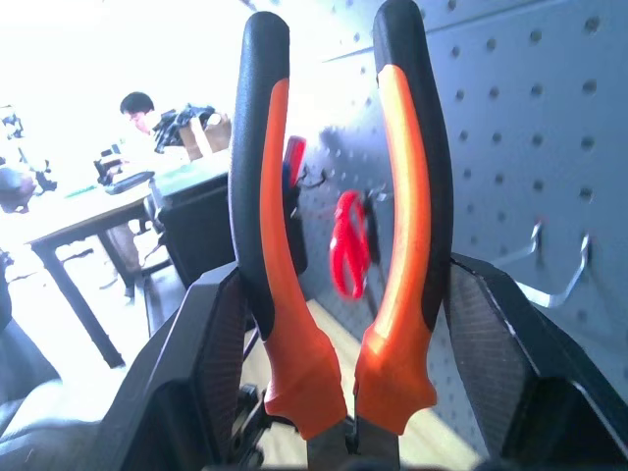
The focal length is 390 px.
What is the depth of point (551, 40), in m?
0.203
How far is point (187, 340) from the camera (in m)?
0.069
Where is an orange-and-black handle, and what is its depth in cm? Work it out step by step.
Location: (304, 392)
Edges: (245, 31), (307, 439)
Span in pixels = sqrt((307 - 245)^2 + (439 - 31)^2) = 413 px
True span ≈ 10.1 cm
Depth = focal length * true span / span in pixels = 390 * 10.1 / 413 = 9.5 cm
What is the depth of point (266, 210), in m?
0.090
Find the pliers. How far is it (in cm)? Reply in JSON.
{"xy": [393, 387], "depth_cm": 9.0}
